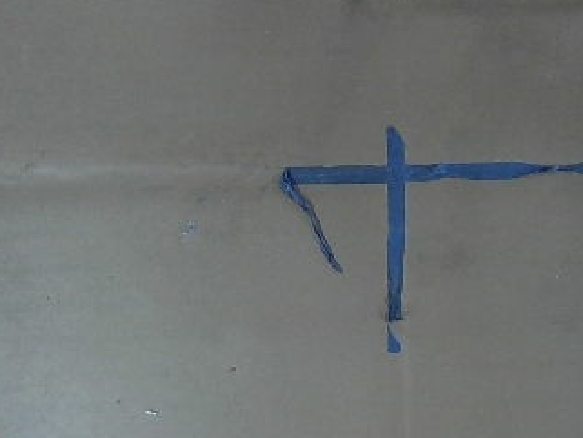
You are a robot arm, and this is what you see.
The distance from the camera to the spot at (244, 137) is 19.1 inches.
The distance from the camera to the spot at (75, 109) is 19.2 inches.
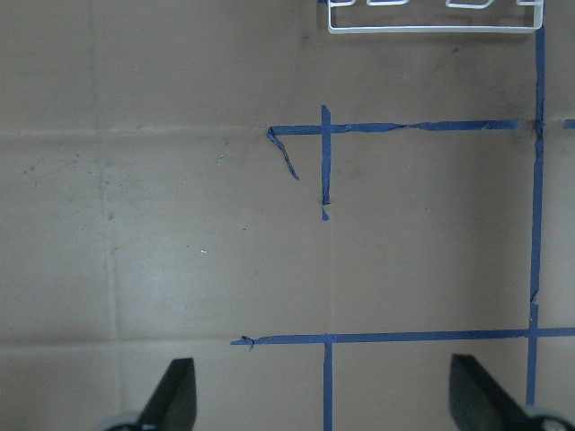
The distance from the camera to the spot at (145, 293) is 18.9 inches.
The distance from the camera to the spot at (269, 366) is 19.2 inches.
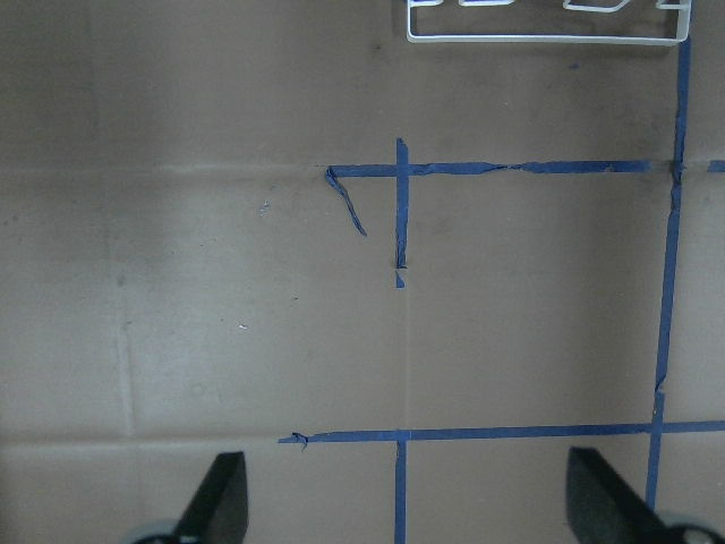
The distance from the camera to the spot at (124, 377) is 18.5 inches.
The distance from the camera to the spot at (513, 179) is 17.8 inches.
